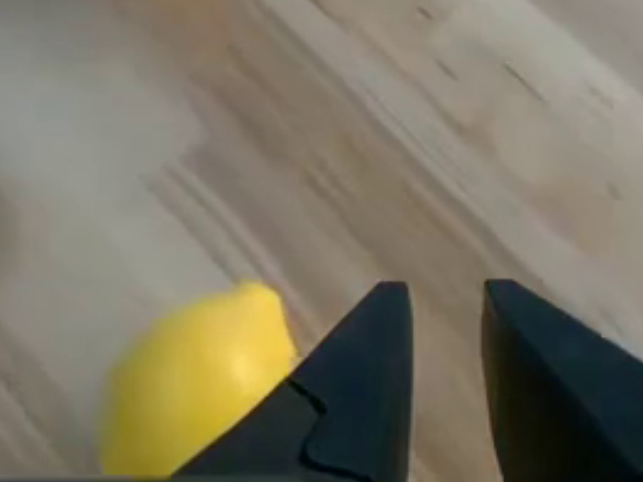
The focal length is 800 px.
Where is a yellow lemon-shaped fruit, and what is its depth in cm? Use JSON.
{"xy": [211, 358], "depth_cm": 17.0}
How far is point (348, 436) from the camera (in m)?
0.063
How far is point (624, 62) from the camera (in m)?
0.229
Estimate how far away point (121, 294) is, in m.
0.211
